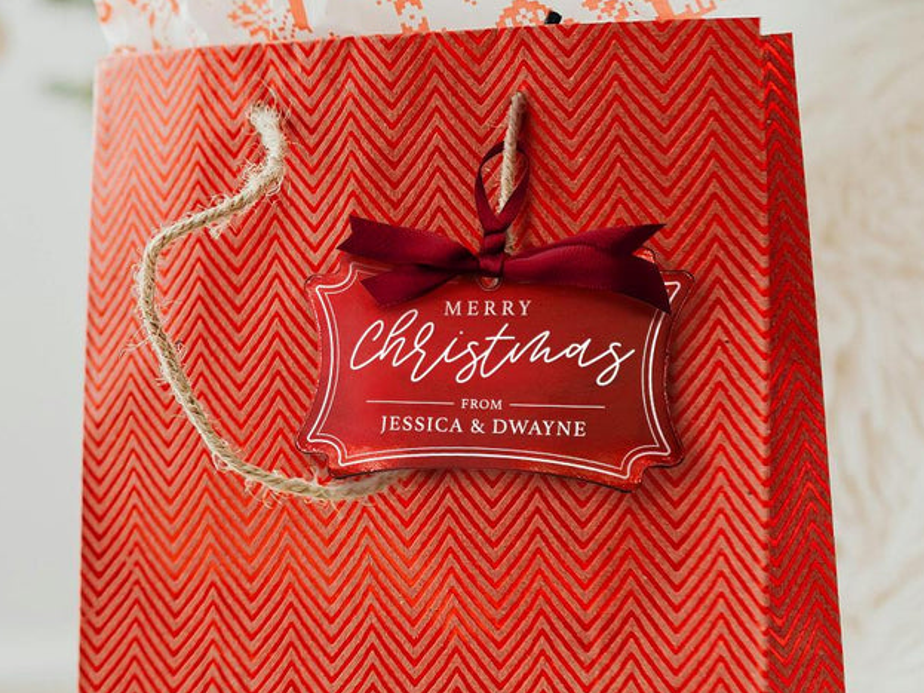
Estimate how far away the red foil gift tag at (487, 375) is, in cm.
36.7
